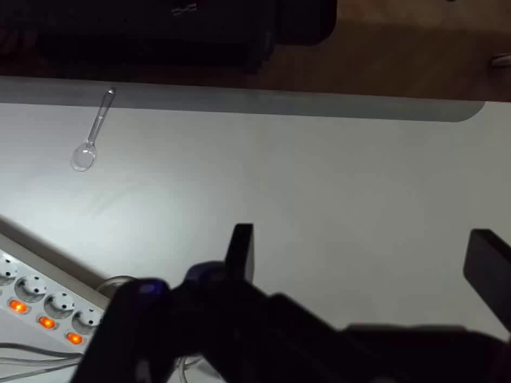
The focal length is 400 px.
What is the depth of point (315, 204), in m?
0.617
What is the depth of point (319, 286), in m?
0.646
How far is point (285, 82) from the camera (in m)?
1.462
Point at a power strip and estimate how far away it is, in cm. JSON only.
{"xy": [46, 298], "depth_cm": 53.7}
